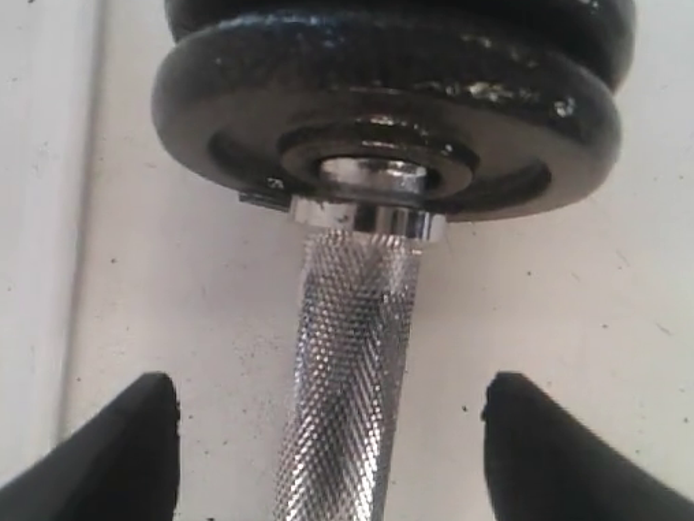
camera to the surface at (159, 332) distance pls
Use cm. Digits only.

19

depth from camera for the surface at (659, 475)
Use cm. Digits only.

18

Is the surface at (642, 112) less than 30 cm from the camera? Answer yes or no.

yes

